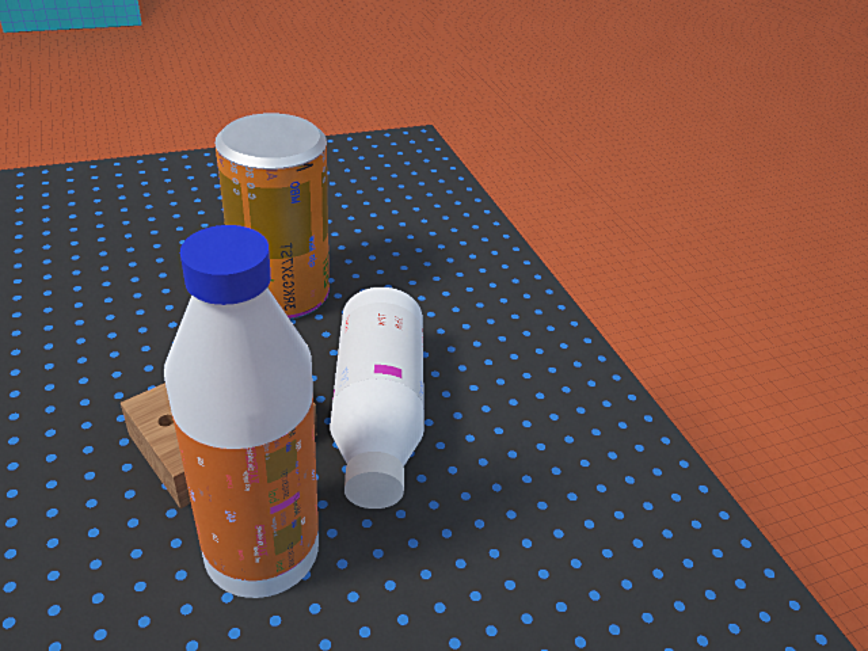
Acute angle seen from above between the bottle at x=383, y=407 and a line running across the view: 89°
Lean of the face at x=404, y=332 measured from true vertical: 57°
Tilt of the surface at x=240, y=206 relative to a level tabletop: 90°
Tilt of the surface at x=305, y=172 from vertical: 0°
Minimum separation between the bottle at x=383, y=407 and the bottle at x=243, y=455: 15 mm
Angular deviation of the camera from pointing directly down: 50°
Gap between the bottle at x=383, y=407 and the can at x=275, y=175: 37 mm
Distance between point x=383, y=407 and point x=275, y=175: 151 mm
